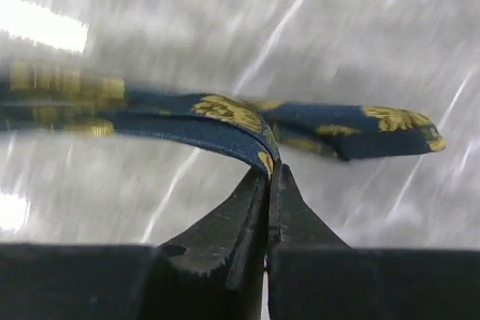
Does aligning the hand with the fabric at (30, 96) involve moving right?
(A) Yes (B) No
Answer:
(B) No
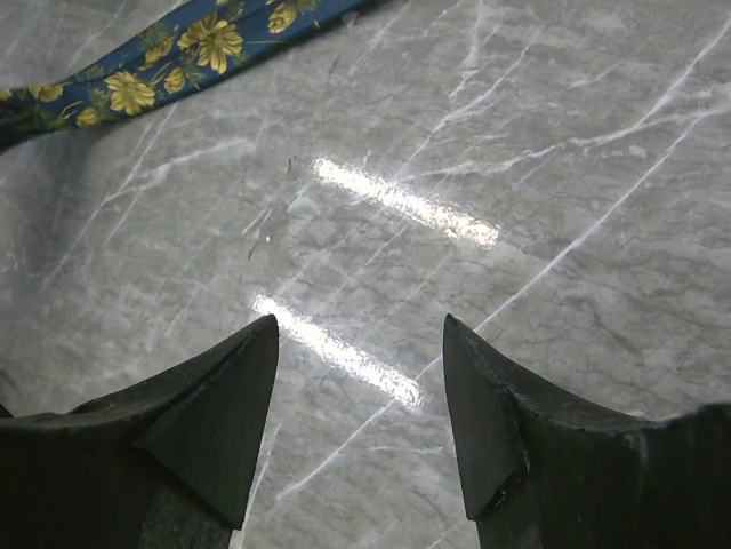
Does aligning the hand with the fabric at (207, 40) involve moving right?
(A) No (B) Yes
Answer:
(A) No
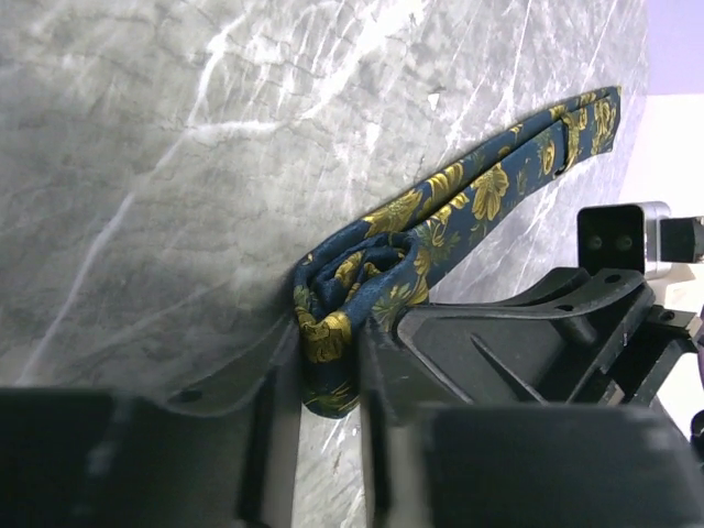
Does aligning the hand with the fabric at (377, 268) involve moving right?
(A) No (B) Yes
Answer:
(B) Yes
